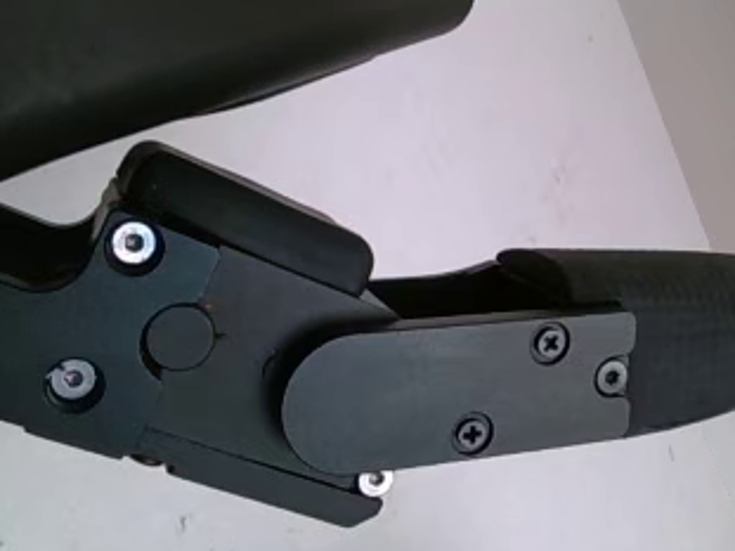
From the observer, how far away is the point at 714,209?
1.851 ft

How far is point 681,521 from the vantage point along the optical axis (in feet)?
1.366

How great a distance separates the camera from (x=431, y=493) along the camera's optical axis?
0.265 m

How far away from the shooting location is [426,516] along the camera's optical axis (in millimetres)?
260

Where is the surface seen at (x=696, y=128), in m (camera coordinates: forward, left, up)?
(0.543, -0.196, 0.088)

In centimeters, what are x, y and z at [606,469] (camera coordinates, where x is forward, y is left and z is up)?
(36.1, -9.3, -7.5)

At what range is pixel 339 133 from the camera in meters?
0.266

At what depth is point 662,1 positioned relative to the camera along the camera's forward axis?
1.680ft

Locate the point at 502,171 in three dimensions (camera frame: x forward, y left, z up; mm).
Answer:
(347, -51, 39)

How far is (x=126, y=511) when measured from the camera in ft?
0.585

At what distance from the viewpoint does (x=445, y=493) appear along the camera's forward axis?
0.270m

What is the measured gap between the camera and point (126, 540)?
17.7cm
